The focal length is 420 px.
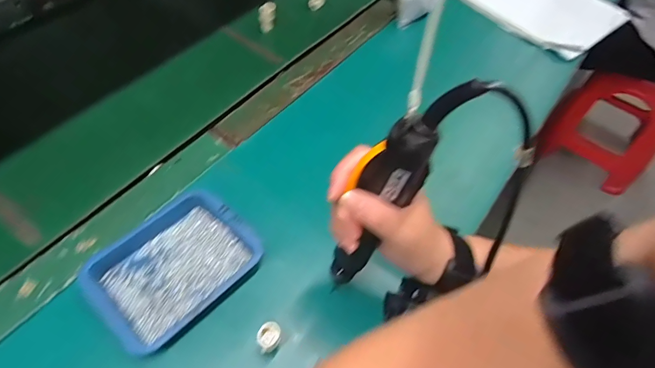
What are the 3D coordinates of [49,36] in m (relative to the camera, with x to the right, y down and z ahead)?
(-0.457, -0.243, 0.691)

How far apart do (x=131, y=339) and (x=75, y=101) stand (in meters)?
0.53

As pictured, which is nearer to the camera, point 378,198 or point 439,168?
point 378,198

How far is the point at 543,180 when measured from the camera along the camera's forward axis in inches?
58.62

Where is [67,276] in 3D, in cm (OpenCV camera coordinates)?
(-26.7, 9.5, 43.3)

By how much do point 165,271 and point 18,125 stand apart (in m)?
0.47

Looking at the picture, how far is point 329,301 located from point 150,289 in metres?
0.18

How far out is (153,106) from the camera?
57.6 centimetres

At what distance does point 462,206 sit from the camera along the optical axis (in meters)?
0.56

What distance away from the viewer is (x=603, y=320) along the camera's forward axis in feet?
0.44

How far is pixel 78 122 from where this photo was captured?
0.54 metres

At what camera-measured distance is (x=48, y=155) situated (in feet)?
1.70

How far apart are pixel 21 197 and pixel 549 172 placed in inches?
59.23

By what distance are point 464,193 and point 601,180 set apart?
115.9cm

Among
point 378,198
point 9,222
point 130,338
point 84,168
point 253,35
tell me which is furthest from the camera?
point 253,35

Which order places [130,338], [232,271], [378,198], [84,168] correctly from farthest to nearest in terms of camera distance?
[84,168] > [232,271] > [130,338] > [378,198]

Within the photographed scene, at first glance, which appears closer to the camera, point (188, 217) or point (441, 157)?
point (188, 217)

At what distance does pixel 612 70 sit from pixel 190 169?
3.980 feet

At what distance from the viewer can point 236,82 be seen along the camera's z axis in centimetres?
62.4

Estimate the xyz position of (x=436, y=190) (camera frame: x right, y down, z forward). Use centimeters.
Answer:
(14.7, 0.9, 56.3)

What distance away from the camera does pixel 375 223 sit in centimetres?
29.4

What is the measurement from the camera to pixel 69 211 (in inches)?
20.79

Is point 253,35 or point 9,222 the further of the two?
point 253,35
